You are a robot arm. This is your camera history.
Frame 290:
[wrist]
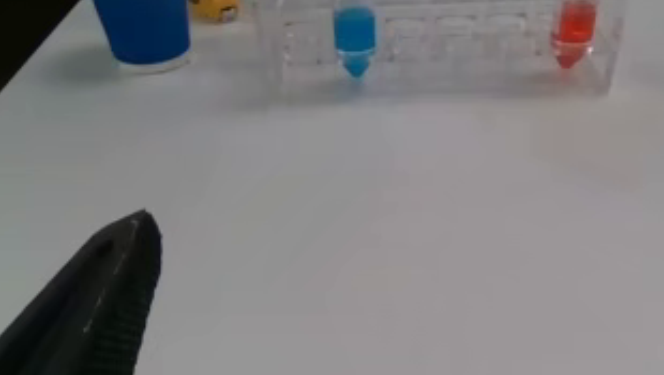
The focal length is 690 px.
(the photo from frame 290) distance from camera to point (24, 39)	258.8 centimeters
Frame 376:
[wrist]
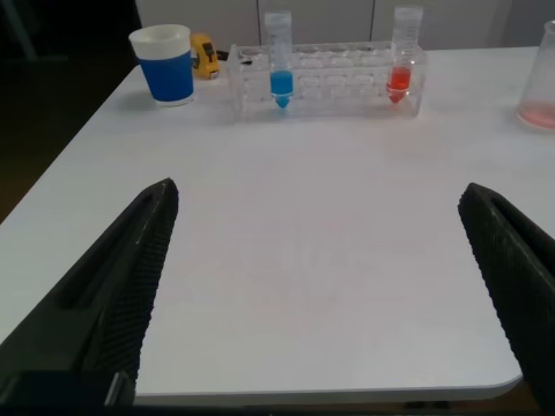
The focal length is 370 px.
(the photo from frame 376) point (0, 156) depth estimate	191.5 centimeters
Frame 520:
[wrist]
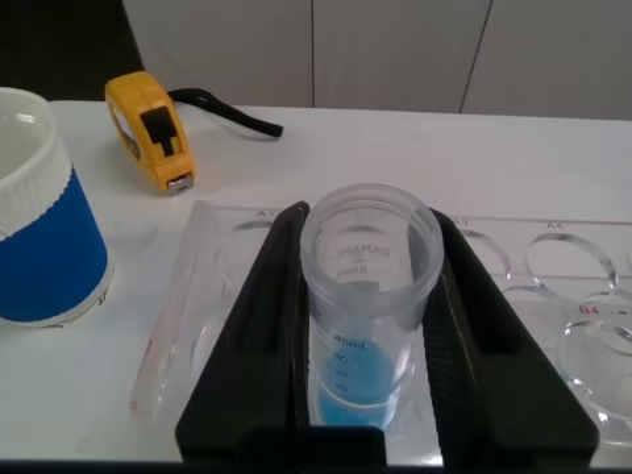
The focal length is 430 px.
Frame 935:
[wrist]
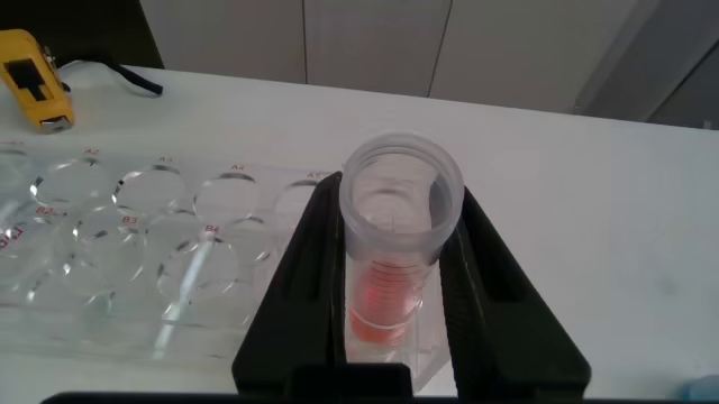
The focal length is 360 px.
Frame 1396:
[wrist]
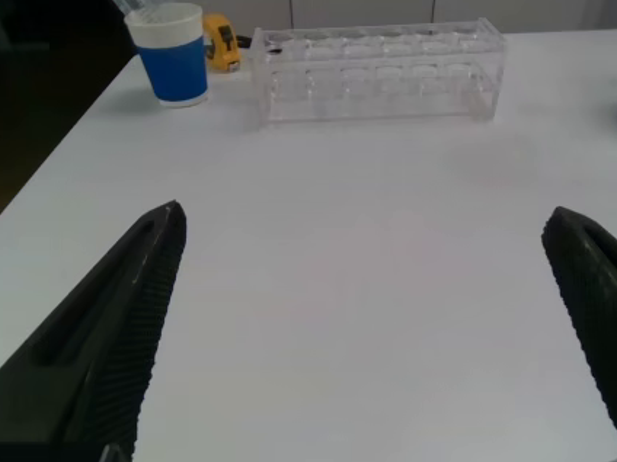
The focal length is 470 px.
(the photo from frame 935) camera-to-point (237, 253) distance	14.8 centimeters
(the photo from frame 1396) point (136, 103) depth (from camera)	53.4 centimeters
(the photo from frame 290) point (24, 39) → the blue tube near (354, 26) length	244.1 centimeters
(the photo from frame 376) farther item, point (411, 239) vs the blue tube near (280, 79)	the blue tube near (280, 79)
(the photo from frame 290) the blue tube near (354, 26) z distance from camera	45.8 centimeters
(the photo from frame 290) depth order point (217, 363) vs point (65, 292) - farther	point (217, 363)
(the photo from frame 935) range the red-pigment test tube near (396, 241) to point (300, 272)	2.4 centimeters
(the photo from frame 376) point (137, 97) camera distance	54.8 centimeters
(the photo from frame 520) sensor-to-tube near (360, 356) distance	10.4 centimeters
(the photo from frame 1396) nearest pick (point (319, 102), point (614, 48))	point (319, 102)
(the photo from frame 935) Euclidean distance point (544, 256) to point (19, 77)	37.6 centimeters
